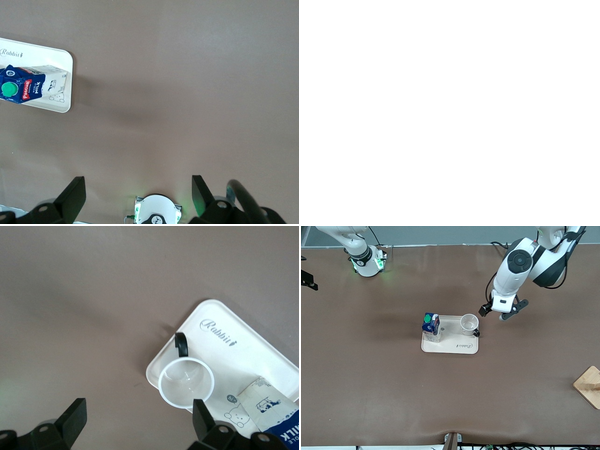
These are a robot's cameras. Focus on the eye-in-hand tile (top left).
(1) How far is the milk @ x=23, y=86 laterally from where the fingertips are?
[a] left: 31.0 centimeters
[b] right: 31.0 centimeters
Solution: [a] left: 31.0 centimeters
(2) what's the forward distance to the milk @ x=23, y=86 from the fingertips along the gripper's axis
[a] 30.6 centimeters
[b] 10.0 centimeters
[c] 5.7 centimeters
[d] 17.5 centimeters
Solution: [a] 30.6 centimeters
(3) Up or down, going by the wrist camera, to point the end effector at the milk @ x=23, y=86?
[a] up
[b] down
Solution: [a] up
